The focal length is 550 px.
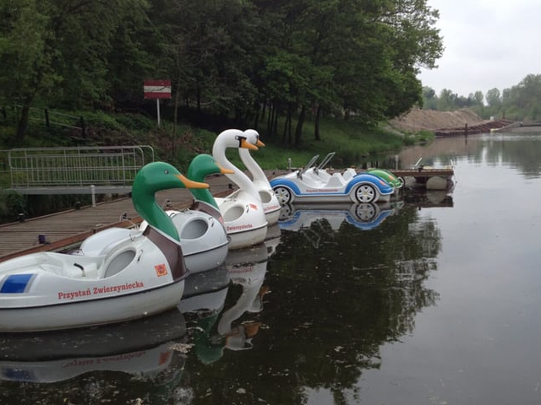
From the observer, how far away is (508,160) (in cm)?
3418

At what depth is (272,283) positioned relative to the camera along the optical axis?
381 inches

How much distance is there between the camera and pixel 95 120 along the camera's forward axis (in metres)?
25.3

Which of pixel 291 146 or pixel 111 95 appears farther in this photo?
pixel 291 146

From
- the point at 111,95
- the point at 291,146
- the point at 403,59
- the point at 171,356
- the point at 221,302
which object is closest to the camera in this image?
the point at 171,356

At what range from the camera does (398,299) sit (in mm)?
8448

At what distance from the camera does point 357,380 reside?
5947 millimetres

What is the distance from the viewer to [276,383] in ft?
19.4

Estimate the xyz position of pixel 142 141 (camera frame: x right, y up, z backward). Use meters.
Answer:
(-5.70, 2.73, -24.45)

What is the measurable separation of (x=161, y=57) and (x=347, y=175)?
1325cm

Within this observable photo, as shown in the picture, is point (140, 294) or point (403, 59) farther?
point (403, 59)

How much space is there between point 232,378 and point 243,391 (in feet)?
1.10

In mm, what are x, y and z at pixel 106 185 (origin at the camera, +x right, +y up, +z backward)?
(-4625, 490, -15533)

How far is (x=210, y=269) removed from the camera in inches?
412

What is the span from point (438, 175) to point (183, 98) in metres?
16.5

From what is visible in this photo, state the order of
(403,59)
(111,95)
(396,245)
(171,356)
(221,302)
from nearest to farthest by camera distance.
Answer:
(171,356) → (221,302) → (396,245) → (111,95) → (403,59)

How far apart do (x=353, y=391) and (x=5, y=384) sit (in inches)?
151

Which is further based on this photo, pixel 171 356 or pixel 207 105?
pixel 207 105

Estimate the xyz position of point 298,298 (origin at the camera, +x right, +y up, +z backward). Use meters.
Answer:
(0.45, -1.52, -8.73)

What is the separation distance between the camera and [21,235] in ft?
35.5

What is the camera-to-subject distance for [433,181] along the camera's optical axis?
2121 cm

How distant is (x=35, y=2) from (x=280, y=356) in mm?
15916

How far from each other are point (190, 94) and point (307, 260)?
22274 mm
